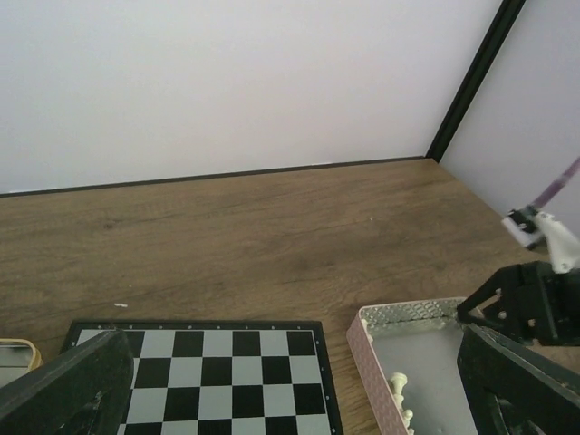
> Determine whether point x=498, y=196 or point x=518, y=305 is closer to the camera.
point x=518, y=305
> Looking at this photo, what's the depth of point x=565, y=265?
about 30.2 centimetres
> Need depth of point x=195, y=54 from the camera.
about 53.1 centimetres
